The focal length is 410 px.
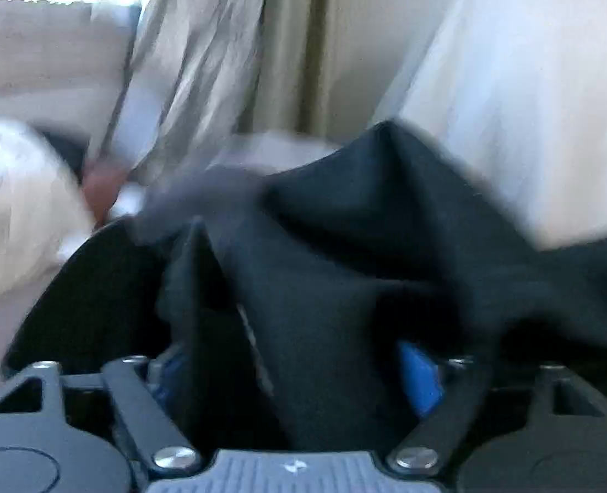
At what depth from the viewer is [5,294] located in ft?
1.20

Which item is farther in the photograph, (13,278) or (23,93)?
(23,93)

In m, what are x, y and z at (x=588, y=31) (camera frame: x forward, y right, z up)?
(0.760, 0.724, 0.550)

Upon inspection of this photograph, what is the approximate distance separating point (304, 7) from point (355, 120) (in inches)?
16.13

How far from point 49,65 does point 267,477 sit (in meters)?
0.85

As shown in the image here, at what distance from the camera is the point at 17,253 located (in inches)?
15.39

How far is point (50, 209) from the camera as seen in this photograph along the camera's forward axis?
1.395ft

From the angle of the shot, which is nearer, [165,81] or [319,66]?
[165,81]

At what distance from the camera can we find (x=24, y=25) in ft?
1.83

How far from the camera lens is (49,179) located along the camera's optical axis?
42.8 centimetres

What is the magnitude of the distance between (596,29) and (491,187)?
0.54m

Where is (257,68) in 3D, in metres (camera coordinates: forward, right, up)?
(1.064, -0.123, 0.489)

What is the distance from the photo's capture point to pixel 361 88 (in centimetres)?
127.7

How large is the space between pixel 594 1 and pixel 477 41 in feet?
1.42

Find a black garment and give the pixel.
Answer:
(371,243)

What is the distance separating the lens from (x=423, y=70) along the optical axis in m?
0.96

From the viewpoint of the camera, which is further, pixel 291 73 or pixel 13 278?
pixel 291 73

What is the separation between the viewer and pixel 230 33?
947 mm
